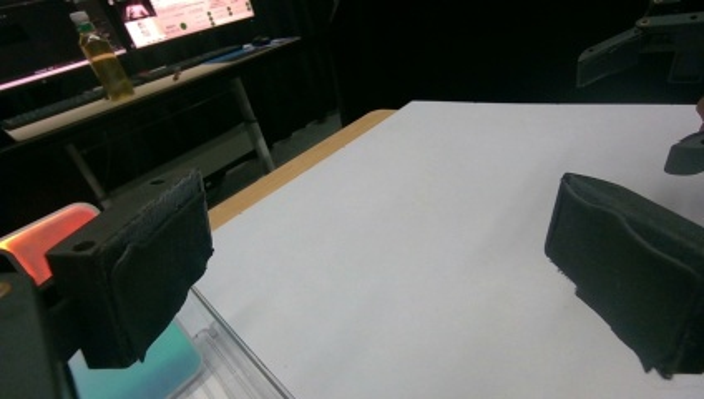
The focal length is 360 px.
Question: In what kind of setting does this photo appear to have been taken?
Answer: A dim indoor workspace with desks

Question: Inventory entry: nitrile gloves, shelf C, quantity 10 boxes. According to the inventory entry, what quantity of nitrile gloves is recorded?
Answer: The recorded quantity of nitrile gloves is 10 boxes.

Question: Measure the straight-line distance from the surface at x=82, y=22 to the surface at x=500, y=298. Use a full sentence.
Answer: The Euclidean distance from the surface at x=82, y=22 to the surface at x=500, y=298 measures 128.9 centimeters.

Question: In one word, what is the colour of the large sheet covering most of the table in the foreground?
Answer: White

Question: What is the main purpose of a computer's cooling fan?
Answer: To prevent overheating

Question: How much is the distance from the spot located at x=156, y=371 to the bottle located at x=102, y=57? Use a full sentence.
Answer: The distance separating the spot located at x=156, y=371 and the bottle located at x=102, y=57 is roughly 114.3 centimeters.

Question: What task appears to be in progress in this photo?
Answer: Positioning a gripper over a table

